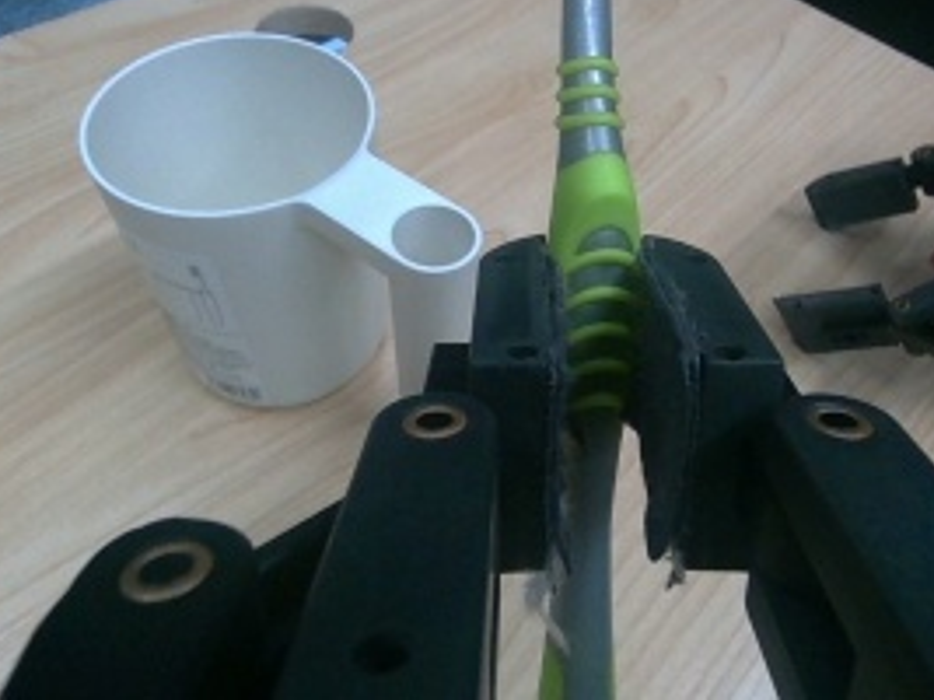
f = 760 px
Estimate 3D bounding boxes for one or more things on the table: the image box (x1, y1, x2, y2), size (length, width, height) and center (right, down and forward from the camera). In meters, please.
1. white plastic measuring cup: [80, 32, 483, 406]; [0.110, 0.074, 0.098]; [-0.055, -0.021, 0.234] m

